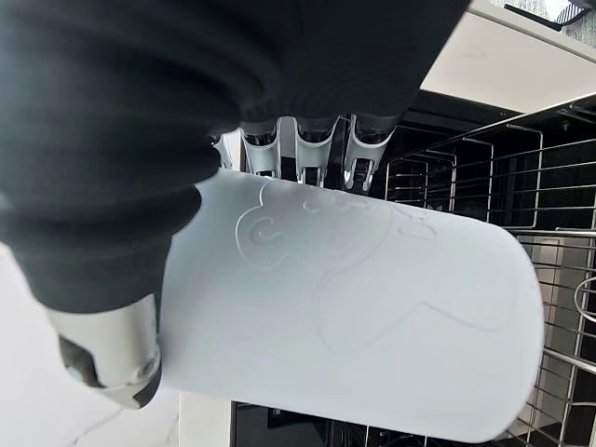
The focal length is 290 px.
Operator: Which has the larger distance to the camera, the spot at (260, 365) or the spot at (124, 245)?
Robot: the spot at (260, 365)
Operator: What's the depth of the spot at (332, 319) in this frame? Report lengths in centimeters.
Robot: approximately 9.6 centimeters
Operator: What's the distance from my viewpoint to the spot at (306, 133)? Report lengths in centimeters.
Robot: approximately 11.2 centimeters
